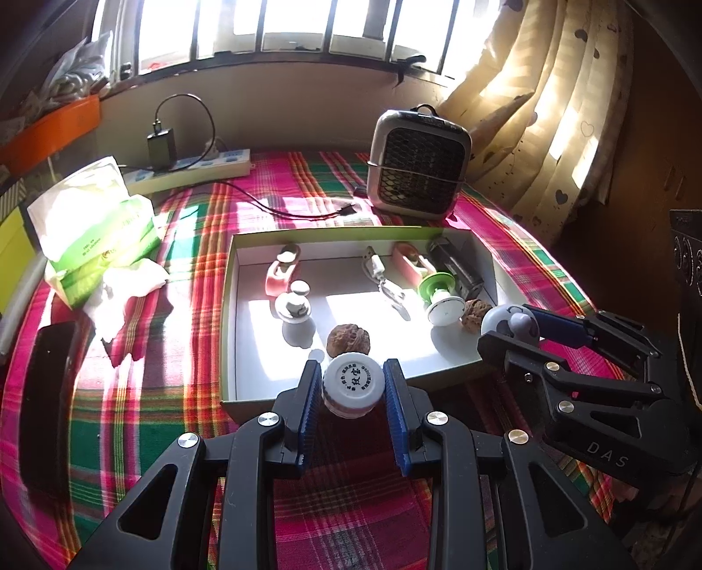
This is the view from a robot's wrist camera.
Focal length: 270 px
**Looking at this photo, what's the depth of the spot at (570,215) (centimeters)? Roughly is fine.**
66

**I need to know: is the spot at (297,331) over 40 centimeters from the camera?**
no

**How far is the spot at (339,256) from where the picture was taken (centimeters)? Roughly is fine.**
26

